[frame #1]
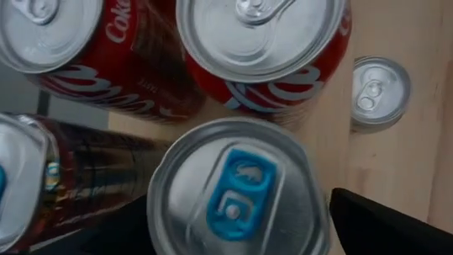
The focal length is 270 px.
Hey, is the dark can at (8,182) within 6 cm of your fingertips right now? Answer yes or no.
no
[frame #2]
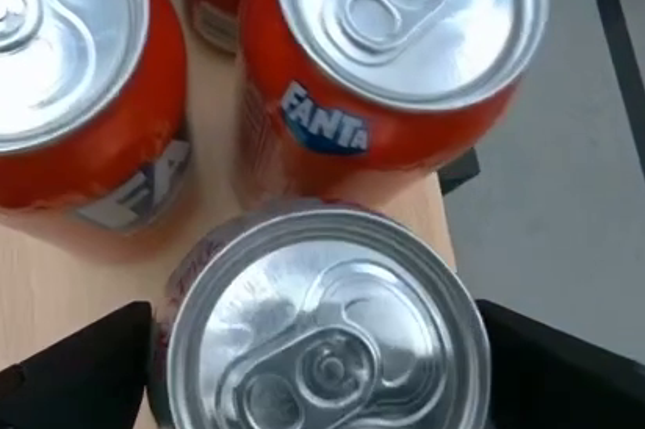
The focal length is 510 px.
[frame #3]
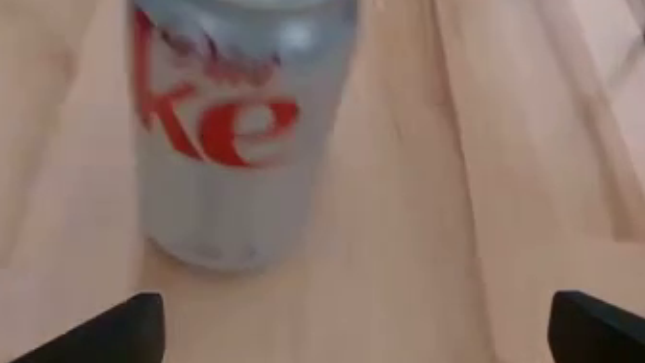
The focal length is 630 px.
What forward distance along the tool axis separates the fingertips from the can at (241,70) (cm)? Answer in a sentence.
The can at (241,70) is 6.2 cm ahead.
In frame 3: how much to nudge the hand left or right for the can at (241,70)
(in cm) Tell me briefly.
Best guess: 2.7 cm to the left.
